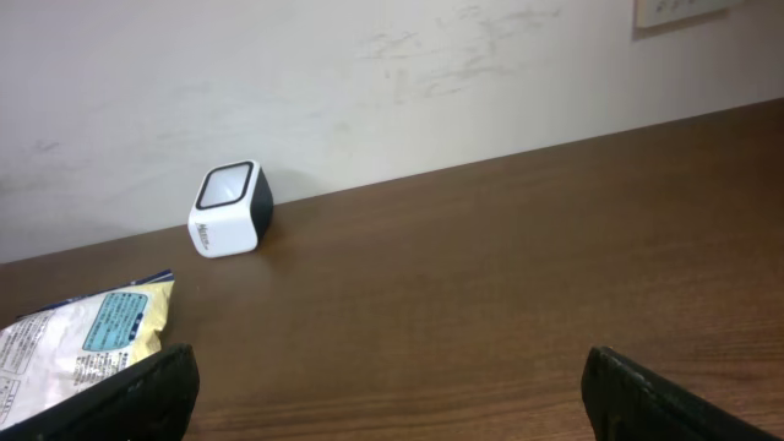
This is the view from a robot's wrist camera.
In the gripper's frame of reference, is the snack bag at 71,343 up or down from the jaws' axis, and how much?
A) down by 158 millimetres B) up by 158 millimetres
A)
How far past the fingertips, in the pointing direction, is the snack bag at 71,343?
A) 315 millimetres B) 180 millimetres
B)
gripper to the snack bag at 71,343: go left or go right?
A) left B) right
A)
